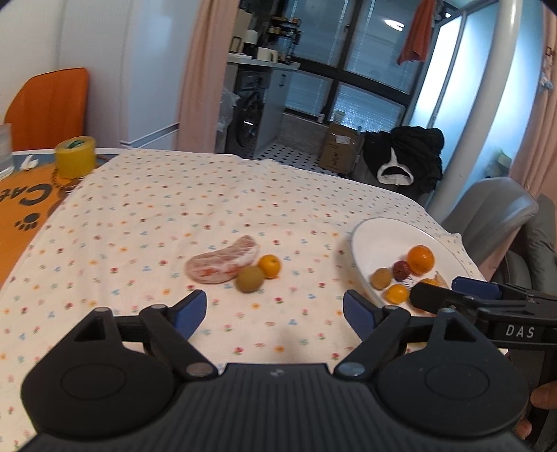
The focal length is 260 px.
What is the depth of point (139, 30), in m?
0.558
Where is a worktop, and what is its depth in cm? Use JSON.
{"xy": [139, 222], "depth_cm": 29.1}
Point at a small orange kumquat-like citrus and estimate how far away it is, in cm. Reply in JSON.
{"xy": [269, 266], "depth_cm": 26.5}
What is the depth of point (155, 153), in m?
0.444
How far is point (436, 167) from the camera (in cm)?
104.6
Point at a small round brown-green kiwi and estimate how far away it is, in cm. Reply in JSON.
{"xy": [250, 279], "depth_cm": 24.5}
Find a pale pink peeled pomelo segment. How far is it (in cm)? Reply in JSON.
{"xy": [222, 263], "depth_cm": 24.9}
